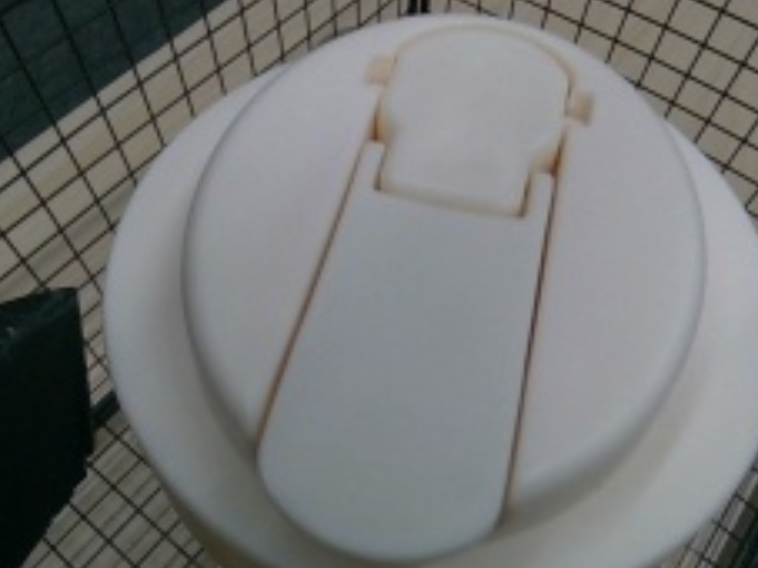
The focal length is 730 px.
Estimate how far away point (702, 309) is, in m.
0.082
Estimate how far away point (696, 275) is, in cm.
7.4
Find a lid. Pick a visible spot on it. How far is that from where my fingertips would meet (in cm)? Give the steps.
Where the fingertips would meet: at (439, 312), depth ≈ 11.4 cm
Lid: at (442, 268), depth ≈ 7.3 cm
Ahead = object depth − fingertip depth = 7.3 − 11.4 = -4.1 cm
Right of the fingertips ≈ -0.3 cm
Down from the fingertips ≈ -0.7 cm
Straight-line distance = √(ahead² + right² + down²) = √((-4.1)² + (-0.3)² + (-0.7)²) = 4.2 cm
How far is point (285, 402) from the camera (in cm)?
6.6
